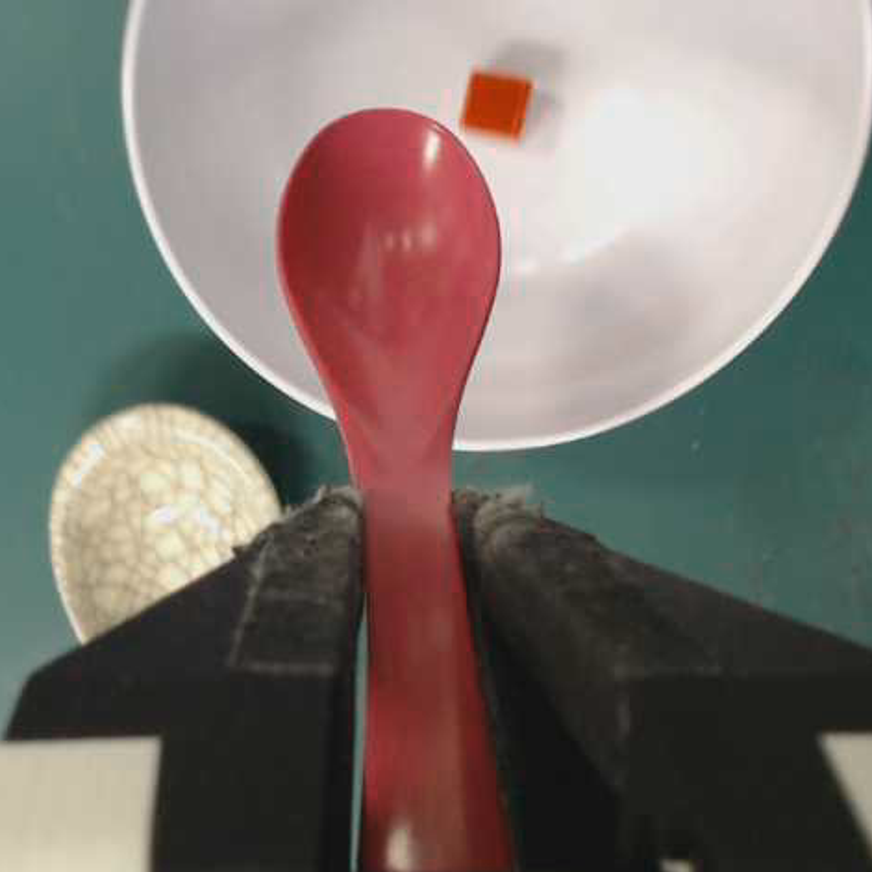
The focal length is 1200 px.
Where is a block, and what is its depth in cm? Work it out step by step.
Position in the image: (498, 102)
Endpoints: (466, 98), (527, 111)
Size in pixels = √((527 - 466)² + (111 - 98)²) = 62 px
Physical size ≈ 1.5 cm
Depth = focal length · physical size / size in pixels = 1200 · 1.5 / 62 = 29.0 cm
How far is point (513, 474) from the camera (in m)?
0.32
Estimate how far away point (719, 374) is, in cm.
31.2
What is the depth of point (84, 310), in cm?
33.6
